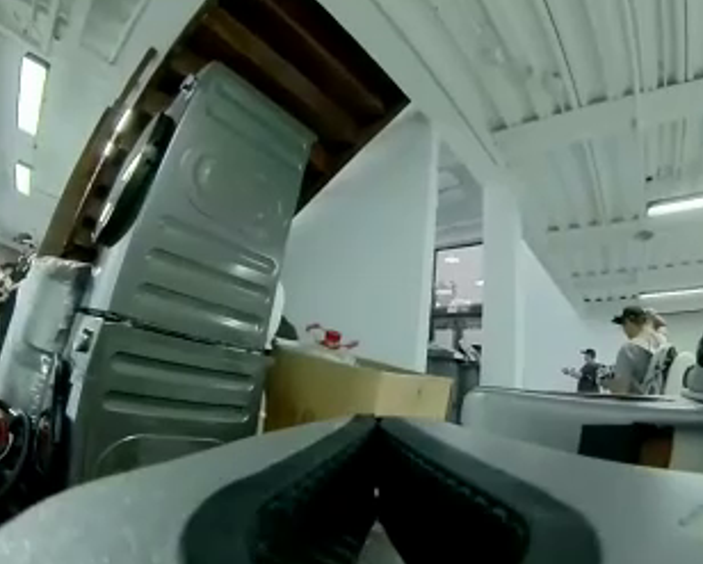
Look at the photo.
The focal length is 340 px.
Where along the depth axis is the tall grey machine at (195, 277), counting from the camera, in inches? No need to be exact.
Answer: Roughly 35 in.
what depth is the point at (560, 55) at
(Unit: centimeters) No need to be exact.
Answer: Somewhere near 149 cm.
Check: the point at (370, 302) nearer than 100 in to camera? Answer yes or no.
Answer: Yes.
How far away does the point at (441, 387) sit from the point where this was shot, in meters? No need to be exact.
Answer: Somewhere near 1.31 m.
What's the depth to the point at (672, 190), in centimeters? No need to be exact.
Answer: It's roughly 228 cm from the lens.
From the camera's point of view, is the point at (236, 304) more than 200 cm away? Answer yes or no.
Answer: No.
